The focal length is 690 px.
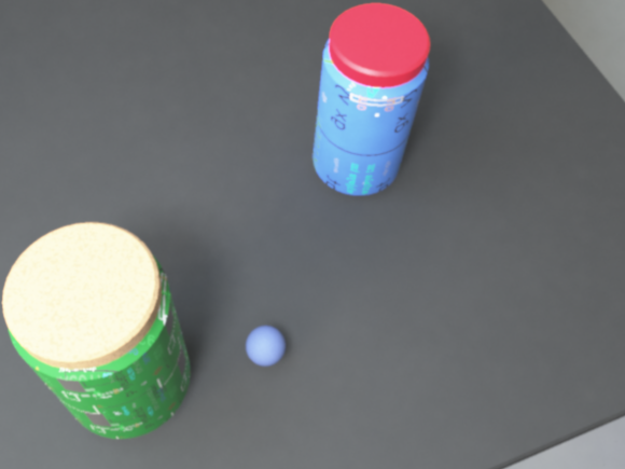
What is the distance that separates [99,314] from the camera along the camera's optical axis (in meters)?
0.336

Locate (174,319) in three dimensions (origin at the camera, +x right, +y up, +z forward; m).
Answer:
(-0.077, -0.047, 0.382)

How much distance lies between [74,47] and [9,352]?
0.950 ft

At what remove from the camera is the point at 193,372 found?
0.475 m

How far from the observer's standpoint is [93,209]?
21.01 inches

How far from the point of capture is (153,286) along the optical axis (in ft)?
1.132

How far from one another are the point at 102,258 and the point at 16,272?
0.043m

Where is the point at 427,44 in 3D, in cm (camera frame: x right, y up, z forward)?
(7.5, 12.4, 44.7)

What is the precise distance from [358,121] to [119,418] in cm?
24.5

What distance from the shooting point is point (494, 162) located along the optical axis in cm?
58.0

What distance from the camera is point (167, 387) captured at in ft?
1.350

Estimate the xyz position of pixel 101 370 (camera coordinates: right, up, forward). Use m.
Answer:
(-0.105, -0.067, 0.340)

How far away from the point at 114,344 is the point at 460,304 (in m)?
0.275

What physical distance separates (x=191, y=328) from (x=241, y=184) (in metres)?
0.128

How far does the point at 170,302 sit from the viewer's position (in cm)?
36.8

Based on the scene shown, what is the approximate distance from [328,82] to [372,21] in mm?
49

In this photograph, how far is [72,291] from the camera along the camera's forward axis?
0.341 m

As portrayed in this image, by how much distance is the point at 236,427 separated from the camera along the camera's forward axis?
458 mm
